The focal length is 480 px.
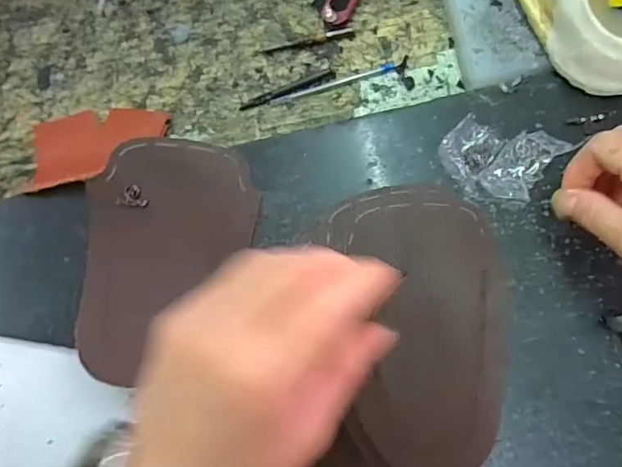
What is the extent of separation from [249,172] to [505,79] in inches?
7.43

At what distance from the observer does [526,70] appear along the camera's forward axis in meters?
0.32

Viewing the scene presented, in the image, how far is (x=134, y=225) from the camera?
32.9 cm

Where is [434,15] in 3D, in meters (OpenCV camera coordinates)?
(0.099, -0.173, 0.374)

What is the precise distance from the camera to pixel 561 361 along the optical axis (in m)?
0.28

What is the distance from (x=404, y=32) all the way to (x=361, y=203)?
16.0 cm

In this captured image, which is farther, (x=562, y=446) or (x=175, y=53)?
(x=175, y=53)

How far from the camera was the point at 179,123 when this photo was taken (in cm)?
37.9

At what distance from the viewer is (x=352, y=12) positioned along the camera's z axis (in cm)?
37.9

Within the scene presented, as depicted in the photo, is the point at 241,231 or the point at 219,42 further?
the point at 219,42

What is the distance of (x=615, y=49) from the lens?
0.28 metres

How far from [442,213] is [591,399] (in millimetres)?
144

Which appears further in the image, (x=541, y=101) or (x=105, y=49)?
(x=105, y=49)

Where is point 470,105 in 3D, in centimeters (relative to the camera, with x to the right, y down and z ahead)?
(11.1, -8.8, 32.2)

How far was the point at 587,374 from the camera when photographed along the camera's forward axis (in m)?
0.28

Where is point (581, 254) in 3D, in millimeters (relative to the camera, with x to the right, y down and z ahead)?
(174, 13, 295)

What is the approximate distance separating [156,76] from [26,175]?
122 mm

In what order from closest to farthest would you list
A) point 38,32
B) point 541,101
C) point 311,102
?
1. point 541,101
2. point 311,102
3. point 38,32

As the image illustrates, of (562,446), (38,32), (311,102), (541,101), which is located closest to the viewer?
(562,446)

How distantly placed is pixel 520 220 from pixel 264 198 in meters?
0.17

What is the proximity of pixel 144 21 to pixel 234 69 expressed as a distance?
8.8 centimetres

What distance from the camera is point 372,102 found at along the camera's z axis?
0.36m

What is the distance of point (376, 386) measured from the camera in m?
0.28
